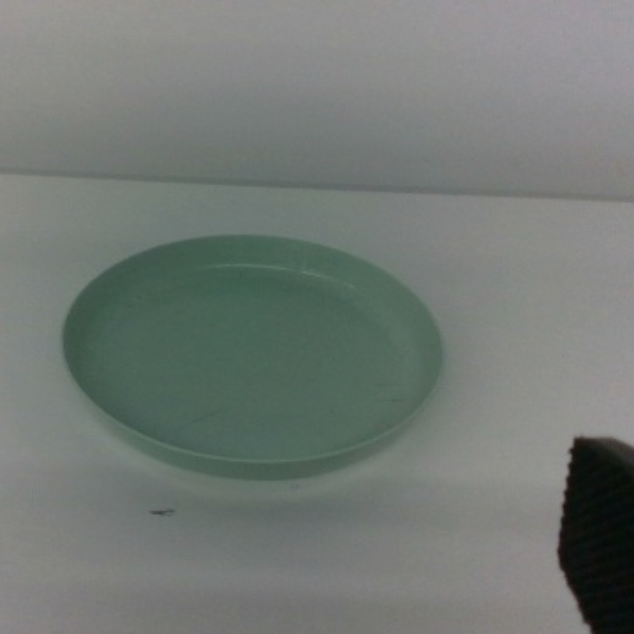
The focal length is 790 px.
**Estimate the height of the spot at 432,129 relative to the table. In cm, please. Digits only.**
3.3

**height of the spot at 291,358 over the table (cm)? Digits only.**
0.0

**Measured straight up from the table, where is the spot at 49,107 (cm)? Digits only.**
3.2

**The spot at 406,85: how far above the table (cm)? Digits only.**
6.5

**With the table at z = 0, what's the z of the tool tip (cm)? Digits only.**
15.7

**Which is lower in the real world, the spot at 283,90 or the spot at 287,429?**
spot at 287,429

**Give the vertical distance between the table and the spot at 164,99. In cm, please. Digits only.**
4.4

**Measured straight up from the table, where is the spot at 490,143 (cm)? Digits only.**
2.5

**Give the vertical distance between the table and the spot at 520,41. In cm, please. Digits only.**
10.0

